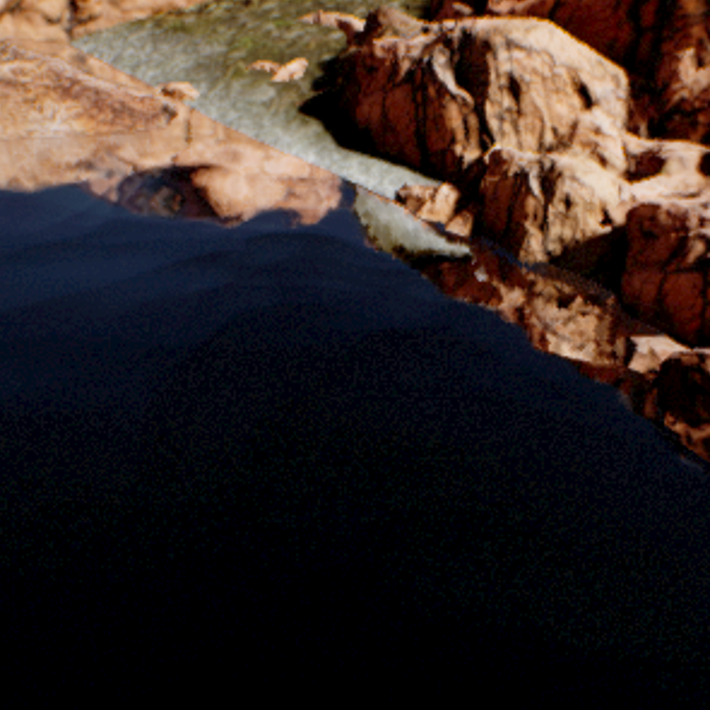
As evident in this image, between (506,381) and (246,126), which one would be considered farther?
(246,126)

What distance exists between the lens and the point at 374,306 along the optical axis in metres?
18.0

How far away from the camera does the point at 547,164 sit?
2135cm

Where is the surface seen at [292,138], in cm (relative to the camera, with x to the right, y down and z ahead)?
(-182, -692, 2793)

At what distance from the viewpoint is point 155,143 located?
26.8 m

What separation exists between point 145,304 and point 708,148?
16.1 meters

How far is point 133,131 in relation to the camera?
27.6 m

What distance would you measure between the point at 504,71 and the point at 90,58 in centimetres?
1908

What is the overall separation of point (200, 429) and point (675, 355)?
9246 mm

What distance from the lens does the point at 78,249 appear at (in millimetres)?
19448

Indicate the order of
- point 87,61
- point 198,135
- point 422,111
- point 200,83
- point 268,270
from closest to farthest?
point 268,270
point 422,111
point 198,135
point 200,83
point 87,61

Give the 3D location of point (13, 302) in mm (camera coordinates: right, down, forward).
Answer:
(-6666, -851, 17004)

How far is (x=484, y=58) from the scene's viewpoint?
2412 centimetres

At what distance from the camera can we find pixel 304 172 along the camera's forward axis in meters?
25.8

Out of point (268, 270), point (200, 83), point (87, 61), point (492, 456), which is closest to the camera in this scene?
point (492, 456)

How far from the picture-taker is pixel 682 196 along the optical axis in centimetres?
2034

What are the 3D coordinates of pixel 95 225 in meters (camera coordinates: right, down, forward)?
(-6.12, -2.91, 20.73)

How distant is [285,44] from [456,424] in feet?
78.5

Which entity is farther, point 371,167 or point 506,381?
point 371,167

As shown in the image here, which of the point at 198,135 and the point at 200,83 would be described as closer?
the point at 198,135

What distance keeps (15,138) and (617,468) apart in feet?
68.1

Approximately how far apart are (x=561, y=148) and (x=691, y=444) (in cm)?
1249

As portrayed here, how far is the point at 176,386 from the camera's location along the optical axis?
1465 centimetres
